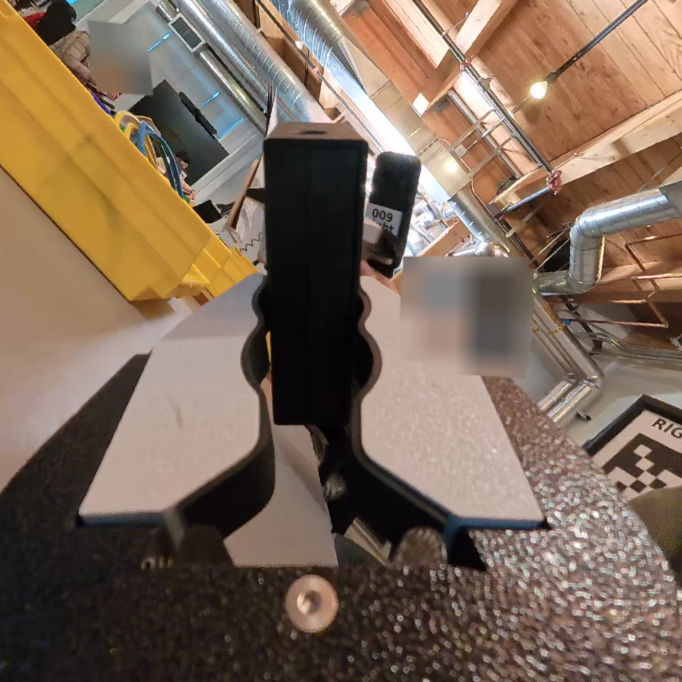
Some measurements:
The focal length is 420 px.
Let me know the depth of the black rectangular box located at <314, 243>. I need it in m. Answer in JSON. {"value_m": 0.103}
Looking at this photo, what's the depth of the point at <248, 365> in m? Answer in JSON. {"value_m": 0.091}
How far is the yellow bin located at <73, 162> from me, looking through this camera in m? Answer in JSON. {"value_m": 0.353}
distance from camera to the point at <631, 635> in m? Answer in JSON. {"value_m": 0.055}
